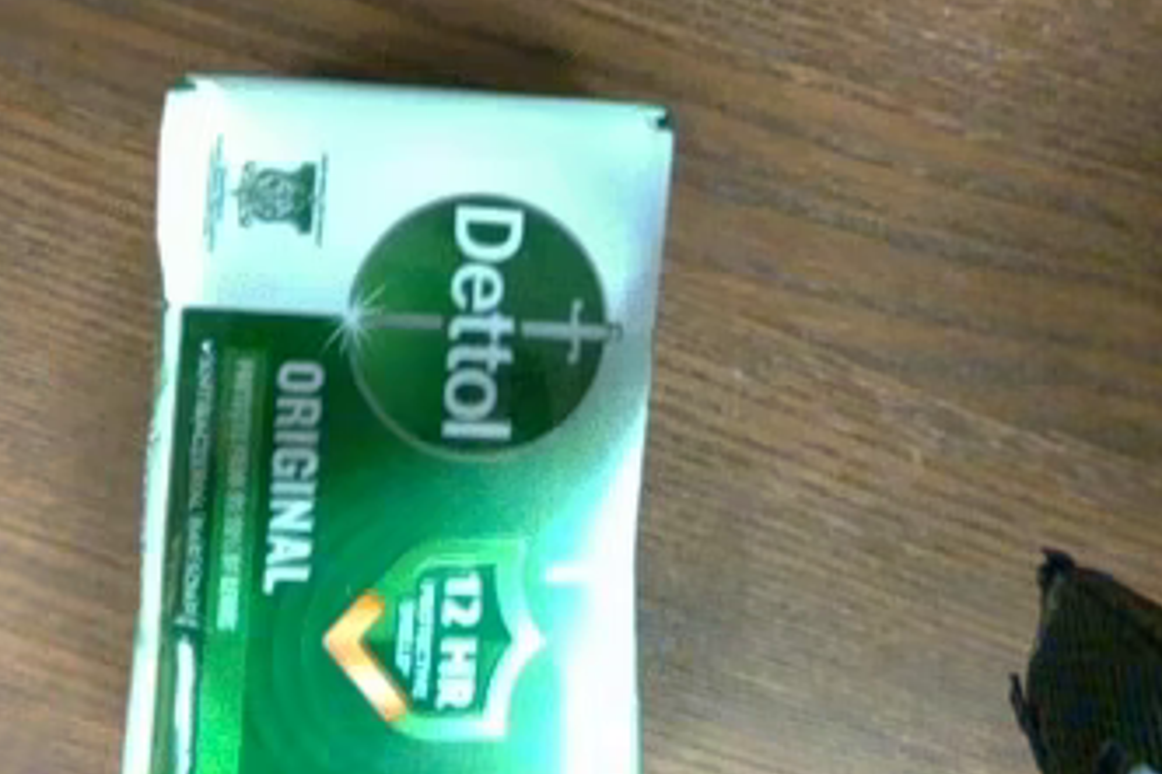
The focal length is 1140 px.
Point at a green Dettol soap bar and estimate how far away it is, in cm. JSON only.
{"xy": [383, 674], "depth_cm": 11.5}
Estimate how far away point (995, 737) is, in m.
0.15
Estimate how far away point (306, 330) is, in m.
0.12
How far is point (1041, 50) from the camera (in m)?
0.16
